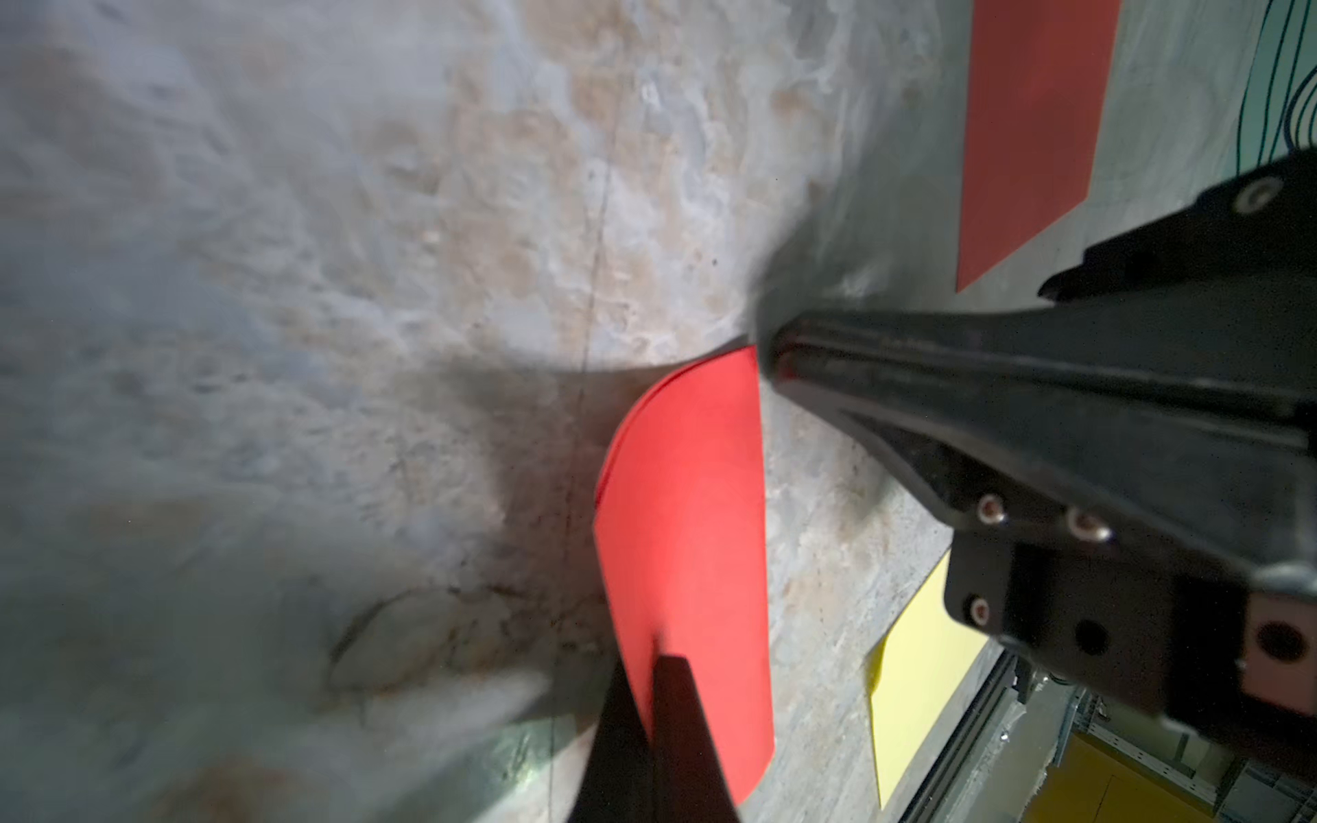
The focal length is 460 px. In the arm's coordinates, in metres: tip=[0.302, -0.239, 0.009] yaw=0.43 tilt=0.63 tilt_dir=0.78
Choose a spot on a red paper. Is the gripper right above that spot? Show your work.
Red paper: at (679, 498)
Where the gripper would land: (636, 663)
Gap right in the image ~ 0.010 m
Gap up in the image ~ 0.034 m
Image right, in the arm's axes = (cos(yaw), sin(yaw)) = (cos(0.43), sin(0.43)) = (0.909, 0.417)
Image up, in the arm's axes = (-sin(yaw), cos(yaw)) = (-0.417, 0.909)
Move = gap right * image right + gap up * image up = 0.010 * (0.909, 0.417) + 0.034 * (-0.417, 0.909) = (-0.005, 0.035) m
Goal = tip + move = (0.302, -0.239) + (-0.005, 0.035) = (0.297, -0.204) m
Length of the move = sqrt((-0.005)**2 + 0.035**2) = 0.035 m
Lined up (within 0.02 m)? 0.035 >= 0.02, so no
